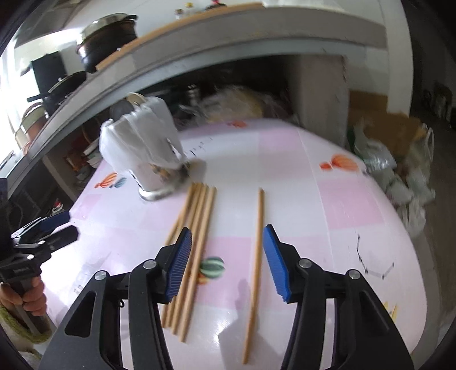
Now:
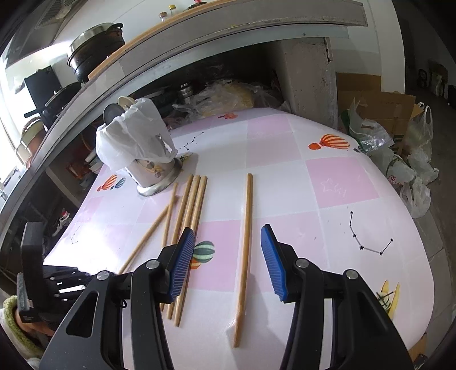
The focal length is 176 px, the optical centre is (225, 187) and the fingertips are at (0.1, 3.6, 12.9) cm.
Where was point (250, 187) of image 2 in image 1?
[262, 205]
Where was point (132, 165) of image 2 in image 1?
[136, 167]
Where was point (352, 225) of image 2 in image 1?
[359, 249]
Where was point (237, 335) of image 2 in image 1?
[247, 353]
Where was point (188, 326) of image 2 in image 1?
[195, 343]
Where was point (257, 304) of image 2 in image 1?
[268, 323]
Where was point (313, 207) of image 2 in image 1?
[324, 229]
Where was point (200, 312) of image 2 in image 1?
[208, 329]
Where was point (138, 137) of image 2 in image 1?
[147, 138]
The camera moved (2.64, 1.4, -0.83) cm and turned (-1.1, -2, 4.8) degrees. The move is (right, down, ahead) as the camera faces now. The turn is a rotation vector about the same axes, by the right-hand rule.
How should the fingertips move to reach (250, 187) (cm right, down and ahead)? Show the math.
In image 1: (262, 205)
Lens distortion: small
Corrected for the turn = (262, 205) rotated by (1.1, 2, -4.8) degrees = (270, 198)
Disparity in x = 270 - 250 = 20 px
Pixels from centre = 270 - 225 = 45 px
Depth = (focal length · move right - pixels from centre · move ahead) / disparity = (176 · 2.64 - 45 · (-0.83)) / 20 = (464.64 - (-37.35)) / 20 = 501.99 / 20 = 25.1 cm
Right of the camera = (x - centre x) · depth / focal length = (250 - 225) · 25.1 / 176 = 3.6 cm
Down from the camera = (y - centre y) · depth / focal length = (187 - 187) · 25.1 / 176 = 0.0 cm
Offset = (right, down, depth) - fingertips = (3.6, 0.0, 25.1) - (0.1, 3.6, 12.9) = (3.5, -3.6, 12.2) cm
Between the fingers? no
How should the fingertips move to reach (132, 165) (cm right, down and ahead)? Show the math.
In image 1: (136, 167)
Lens distortion: too large to triangulate
Depth by eye ≈ 28.8 cm
Right of the camera ≈ -17.2 cm
Down from the camera ≈ -4.2 cm
Offset = (right, down, depth) - fingertips = (-17.2, -4.2, 28.8) - (0.1, 3.6, 12.9) = (-17.3, -7.8, 15.9) cm
Between the fingers? no
